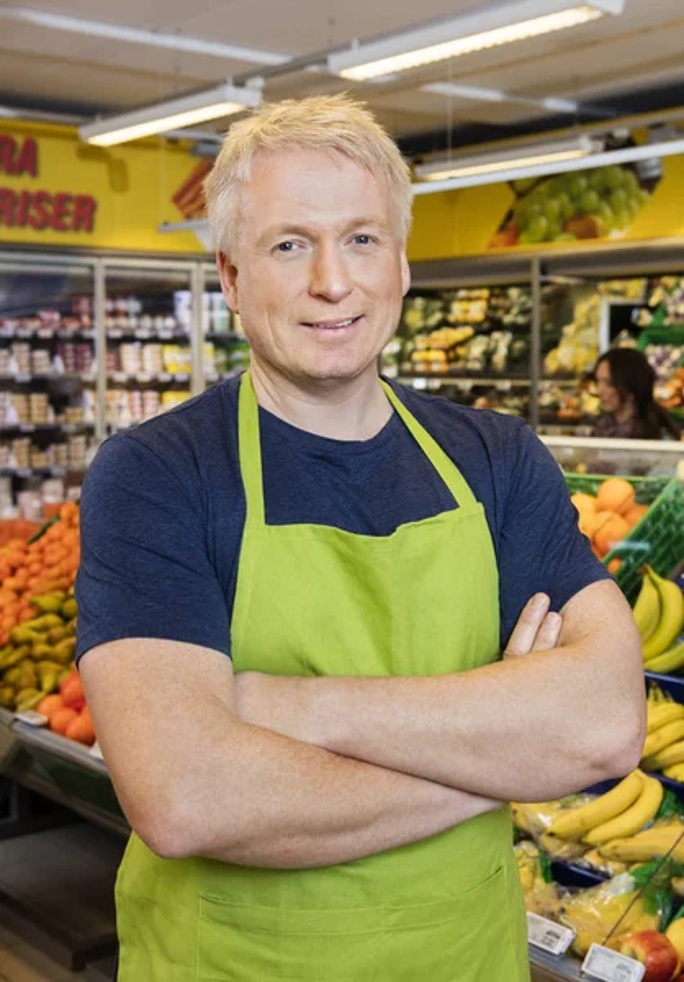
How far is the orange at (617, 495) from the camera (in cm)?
340.4
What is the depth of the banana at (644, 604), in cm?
291.6
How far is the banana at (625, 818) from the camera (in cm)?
254.9
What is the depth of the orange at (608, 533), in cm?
323.2
